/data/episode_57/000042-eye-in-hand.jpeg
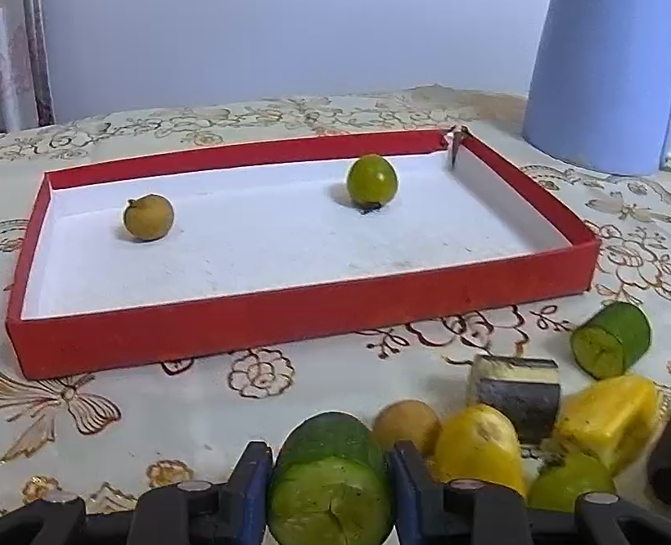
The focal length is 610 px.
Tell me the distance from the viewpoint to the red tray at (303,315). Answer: 28.5 cm
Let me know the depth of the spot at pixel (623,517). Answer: 8.3 cm
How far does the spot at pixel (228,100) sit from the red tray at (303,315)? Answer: 105.8 cm
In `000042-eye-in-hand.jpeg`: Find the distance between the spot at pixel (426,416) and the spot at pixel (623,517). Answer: 14.6 cm
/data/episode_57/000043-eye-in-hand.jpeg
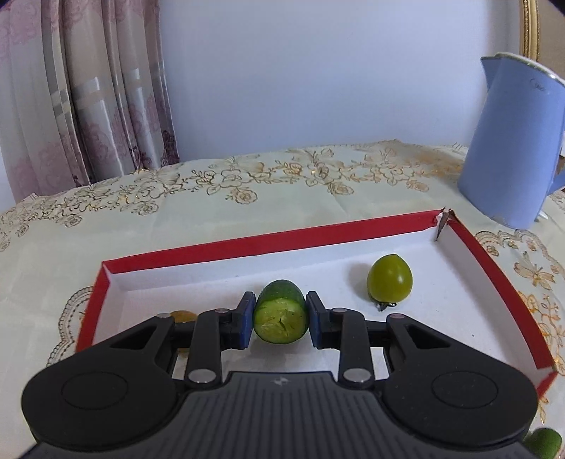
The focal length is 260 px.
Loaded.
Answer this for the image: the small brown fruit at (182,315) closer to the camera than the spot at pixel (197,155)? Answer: yes
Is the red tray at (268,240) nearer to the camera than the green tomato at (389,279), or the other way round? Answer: the green tomato
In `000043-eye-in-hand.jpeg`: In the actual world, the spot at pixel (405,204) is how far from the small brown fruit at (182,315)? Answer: 27.0 cm
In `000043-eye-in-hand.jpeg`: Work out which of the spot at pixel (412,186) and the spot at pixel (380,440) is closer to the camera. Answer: the spot at pixel (380,440)
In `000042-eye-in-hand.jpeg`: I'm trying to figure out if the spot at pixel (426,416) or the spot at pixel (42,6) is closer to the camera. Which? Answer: the spot at pixel (426,416)
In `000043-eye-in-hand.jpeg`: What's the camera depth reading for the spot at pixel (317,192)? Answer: 31.1 cm
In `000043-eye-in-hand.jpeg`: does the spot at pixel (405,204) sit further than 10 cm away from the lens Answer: yes
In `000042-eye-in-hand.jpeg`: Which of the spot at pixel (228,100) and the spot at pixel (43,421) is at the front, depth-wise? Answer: the spot at pixel (43,421)
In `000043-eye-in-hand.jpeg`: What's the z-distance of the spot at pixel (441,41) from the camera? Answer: 61.2 cm
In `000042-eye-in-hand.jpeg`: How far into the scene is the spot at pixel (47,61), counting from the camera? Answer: 120.2 cm
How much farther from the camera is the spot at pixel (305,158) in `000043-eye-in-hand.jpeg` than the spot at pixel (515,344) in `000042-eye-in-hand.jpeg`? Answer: 8.6 cm
